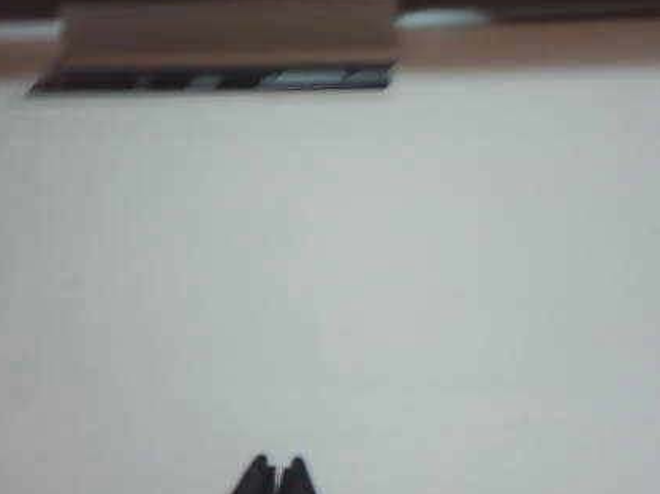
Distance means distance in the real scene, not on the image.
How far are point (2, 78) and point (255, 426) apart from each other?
569 millimetres

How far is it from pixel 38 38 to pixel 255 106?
35.6 cm

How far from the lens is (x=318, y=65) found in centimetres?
71.4

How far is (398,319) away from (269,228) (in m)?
0.13

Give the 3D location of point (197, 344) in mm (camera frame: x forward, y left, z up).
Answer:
(438, 80, -58)

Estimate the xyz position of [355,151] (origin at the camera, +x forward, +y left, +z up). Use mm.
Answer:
(585, -21, 79)

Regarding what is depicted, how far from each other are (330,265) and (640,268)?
0.20 m

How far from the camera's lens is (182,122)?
2.147ft

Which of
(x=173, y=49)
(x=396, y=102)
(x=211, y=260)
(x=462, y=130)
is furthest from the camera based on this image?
(x=173, y=49)

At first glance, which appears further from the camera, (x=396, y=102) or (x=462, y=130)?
(x=396, y=102)

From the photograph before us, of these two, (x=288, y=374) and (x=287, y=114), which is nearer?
(x=288, y=374)

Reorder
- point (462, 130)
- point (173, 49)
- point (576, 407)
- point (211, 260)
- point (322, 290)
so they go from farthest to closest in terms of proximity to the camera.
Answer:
point (173, 49) → point (462, 130) → point (211, 260) → point (322, 290) → point (576, 407)

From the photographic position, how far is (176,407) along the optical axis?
40.4 cm

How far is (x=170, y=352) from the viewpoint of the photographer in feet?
1.43

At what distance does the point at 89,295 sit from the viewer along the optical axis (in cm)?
48.5

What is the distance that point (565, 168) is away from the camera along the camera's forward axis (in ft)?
1.75

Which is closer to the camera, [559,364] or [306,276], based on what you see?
[559,364]

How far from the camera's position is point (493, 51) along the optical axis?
69.6 cm

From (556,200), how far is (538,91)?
16.4 centimetres

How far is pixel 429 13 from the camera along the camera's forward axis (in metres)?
0.78

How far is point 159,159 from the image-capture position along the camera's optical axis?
610mm

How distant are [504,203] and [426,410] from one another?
0.19 m

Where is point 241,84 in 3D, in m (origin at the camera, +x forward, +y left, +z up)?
(0.702, 0.087, 0.160)
